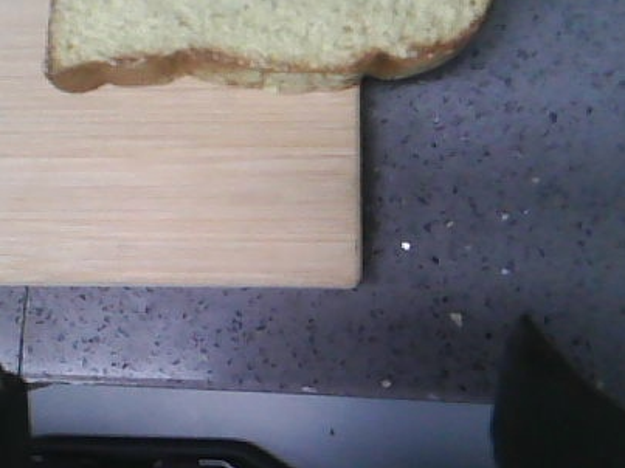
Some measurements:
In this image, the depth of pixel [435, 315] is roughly 0.252 meters.
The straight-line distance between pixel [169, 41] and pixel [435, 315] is 0.121 meters.
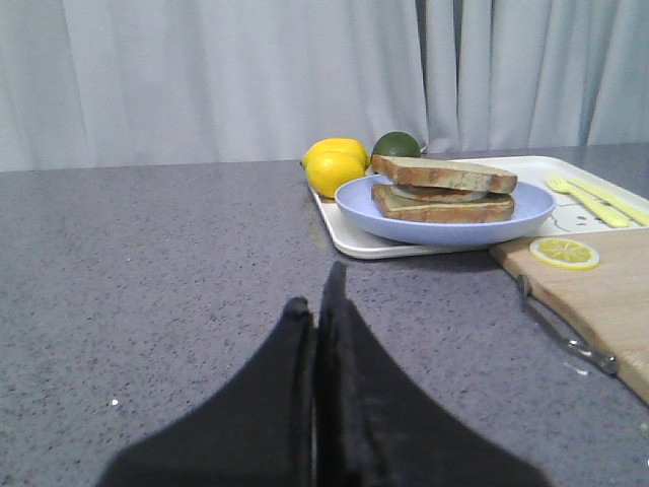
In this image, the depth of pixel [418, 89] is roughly 0.772 meters.
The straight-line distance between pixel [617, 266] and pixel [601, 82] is 0.524 meters.
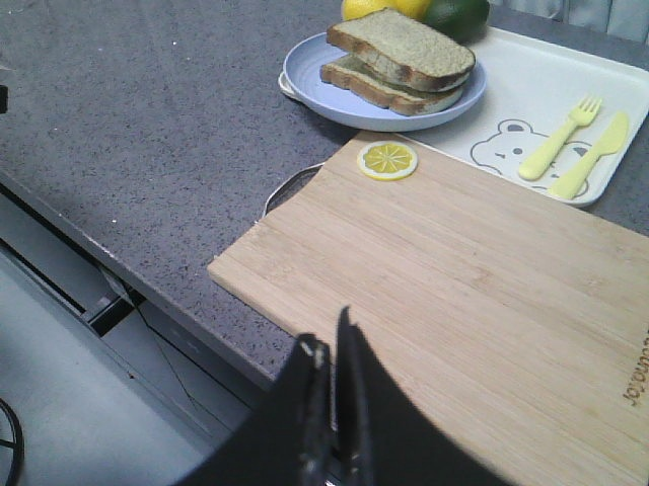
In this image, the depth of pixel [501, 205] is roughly 0.442 meters.
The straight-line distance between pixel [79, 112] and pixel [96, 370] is 0.931 meters.
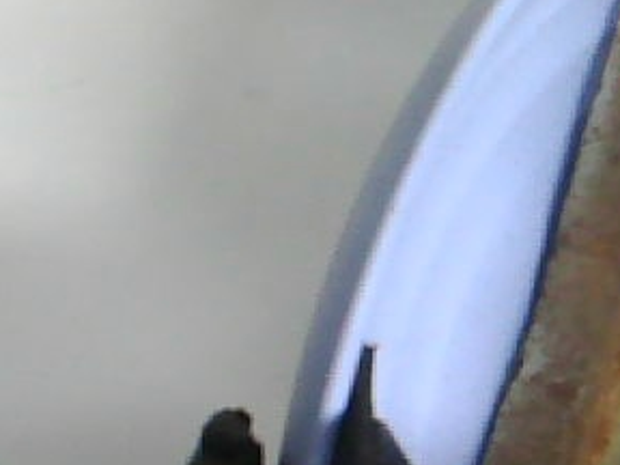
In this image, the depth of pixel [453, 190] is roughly 0.147 meters.
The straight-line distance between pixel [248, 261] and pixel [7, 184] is 0.061 meters.
